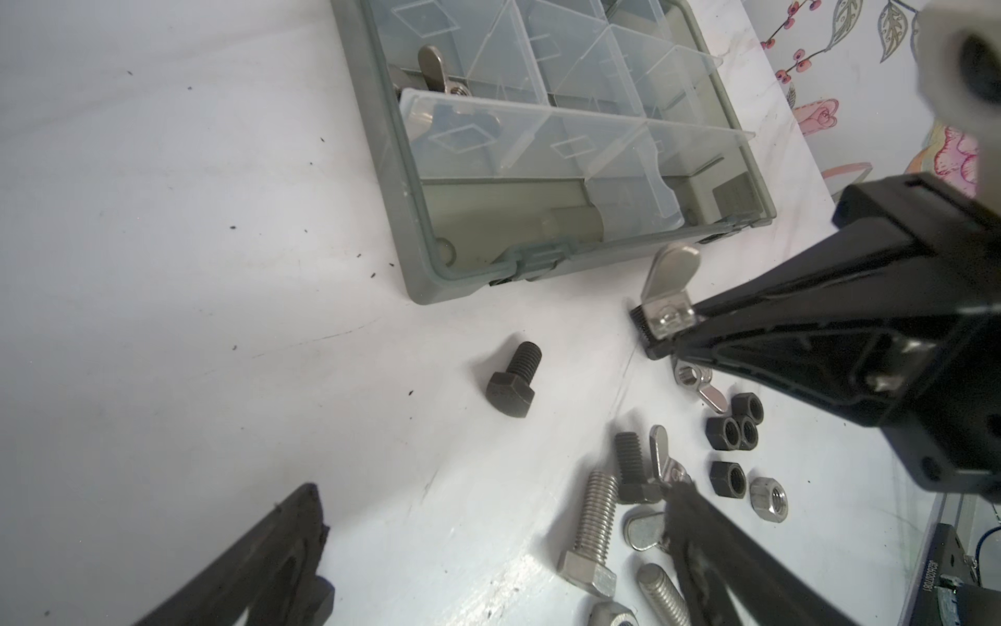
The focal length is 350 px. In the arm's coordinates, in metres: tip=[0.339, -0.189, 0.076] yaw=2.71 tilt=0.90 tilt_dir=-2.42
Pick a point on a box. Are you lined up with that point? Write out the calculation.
Box: at (423, 244)
Going straight down, the gripper lands at: (419, 479)
Gap right in the image ≈ -0.017 m
Gap up in the image ≈ 0.079 m
Image right, in the arm's axes = (cos(yaw), sin(yaw)) = (cos(2.71), sin(2.71)) = (-0.908, 0.418)
Image up, in the arm's axes = (-sin(yaw), cos(yaw)) = (-0.418, -0.908)
Move = gap right · image right + gap up · image up = -0.017 · (-0.908, 0.418) + 0.079 · (-0.418, -0.908) = (-0.018, -0.079) m
Goal = tip + move = (0.339, -0.189) + (-0.018, -0.079) = (0.321, -0.268) m
Length of the move = √((-0.018)² + (-0.079)²) = 0.081 m
Lined up (within 0.02 m)? 0.081 ≥ 0.02, so no
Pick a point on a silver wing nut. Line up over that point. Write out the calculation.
Silver wing nut: at (669, 287)
Going straight down, the gripper lands at: (419, 479)
Gap right in the image ≈ 0.073 m
Gap up in the image ≈ 0.068 m
Image right, in the arm's axes = (cos(yaw), sin(yaw)) = (cos(2.71), sin(2.71)) = (-0.908, 0.418)
Image up, in the arm's axes = (-sin(yaw), cos(yaw)) = (-0.418, -0.908)
Move = gap right · image right + gap up · image up = 0.073 · (-0.908, 0.418) + 0.068 · (-0.418, -0.908) = (-0.095, -0.031) m
Goal = tip + move = (0.339, -0.189) + (-0.095, -0.031) = (0.244, -0.220) m
Length of the move = √((-0.095)² + (-0.031)²) = 0.100 m
Lined up to begin with (within 0.02 m)? 0.100 ≥ 0.02, so no
